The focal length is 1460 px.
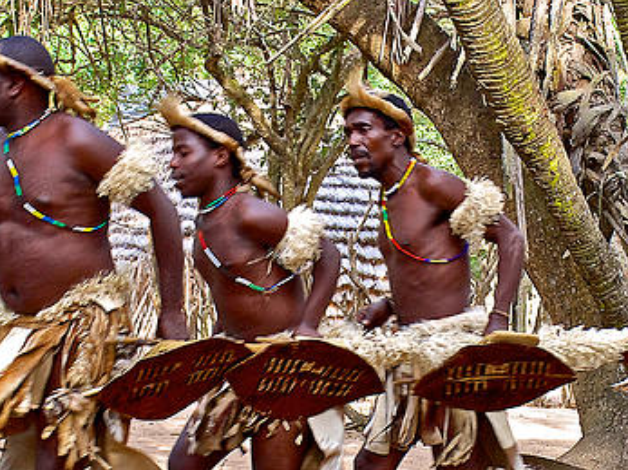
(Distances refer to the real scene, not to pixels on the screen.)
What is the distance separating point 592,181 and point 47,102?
3.57 metres

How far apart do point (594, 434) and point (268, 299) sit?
395 cm

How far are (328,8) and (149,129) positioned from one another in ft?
19.0

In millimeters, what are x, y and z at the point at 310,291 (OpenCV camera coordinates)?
(-12, 192, 4921)

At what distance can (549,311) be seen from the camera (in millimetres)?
8229

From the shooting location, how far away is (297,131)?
12325 millimetres

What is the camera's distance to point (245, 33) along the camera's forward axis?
945 centimetres

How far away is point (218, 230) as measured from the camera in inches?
190

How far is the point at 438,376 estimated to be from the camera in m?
4.74

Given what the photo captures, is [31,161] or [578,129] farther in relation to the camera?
[578,129]

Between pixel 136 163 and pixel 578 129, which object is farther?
pixel 578 129

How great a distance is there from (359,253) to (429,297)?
345 inches

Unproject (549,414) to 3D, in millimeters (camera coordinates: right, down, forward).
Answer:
(2381, 1820, 14780)

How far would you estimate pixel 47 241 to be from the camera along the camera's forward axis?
15.0ft

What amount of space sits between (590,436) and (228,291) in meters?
4.03

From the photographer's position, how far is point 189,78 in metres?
11.2

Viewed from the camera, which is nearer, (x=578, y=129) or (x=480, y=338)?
(x=480, y=338)

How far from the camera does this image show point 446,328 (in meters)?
4.94

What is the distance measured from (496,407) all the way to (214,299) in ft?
3.38

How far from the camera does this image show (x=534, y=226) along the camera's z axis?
25.0ft

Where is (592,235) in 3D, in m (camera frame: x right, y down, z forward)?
(1.33, 0.00, 6.93)
